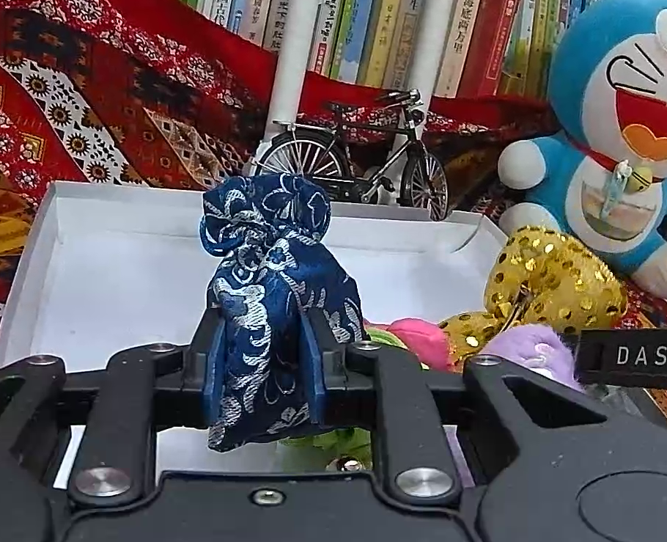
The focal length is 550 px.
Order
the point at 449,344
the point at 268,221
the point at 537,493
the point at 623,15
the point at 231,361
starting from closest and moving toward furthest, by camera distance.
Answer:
1. the point at 537,493
2. the point at 231,361
3. the point at 268,221
4. the point at 449,344
5. the point at 623,15

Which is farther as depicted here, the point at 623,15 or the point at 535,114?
the point at 535,114

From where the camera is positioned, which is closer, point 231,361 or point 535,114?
point 231,361

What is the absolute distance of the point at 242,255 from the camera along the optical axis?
0.520ft

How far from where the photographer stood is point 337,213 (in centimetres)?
34.8

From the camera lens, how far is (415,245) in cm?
37.3

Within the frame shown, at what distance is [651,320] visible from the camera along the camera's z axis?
391 millimetres

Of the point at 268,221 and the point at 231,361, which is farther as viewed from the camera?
the point at 268,221

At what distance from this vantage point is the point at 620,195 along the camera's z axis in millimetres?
390

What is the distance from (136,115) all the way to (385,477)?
1.091ft

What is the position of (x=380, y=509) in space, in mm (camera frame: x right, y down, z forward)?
(6, 29, 61)

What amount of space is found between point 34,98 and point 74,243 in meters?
0.102

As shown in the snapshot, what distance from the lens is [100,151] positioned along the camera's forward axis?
1.103ft

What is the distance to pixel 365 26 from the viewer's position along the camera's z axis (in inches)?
16.16

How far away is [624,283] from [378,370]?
0.415 metres

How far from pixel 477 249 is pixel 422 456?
32.6cm

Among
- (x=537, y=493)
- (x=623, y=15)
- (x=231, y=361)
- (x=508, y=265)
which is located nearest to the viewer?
(x=537, y=493)

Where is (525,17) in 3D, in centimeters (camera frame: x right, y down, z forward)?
(19.2, -23.6, 46.5)

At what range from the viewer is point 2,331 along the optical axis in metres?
0.179

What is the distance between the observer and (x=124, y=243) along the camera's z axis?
296 mm

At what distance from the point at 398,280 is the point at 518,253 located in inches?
3.58

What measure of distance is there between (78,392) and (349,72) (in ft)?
1.284

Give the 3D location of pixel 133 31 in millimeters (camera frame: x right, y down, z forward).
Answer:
(-124, -149, 303)
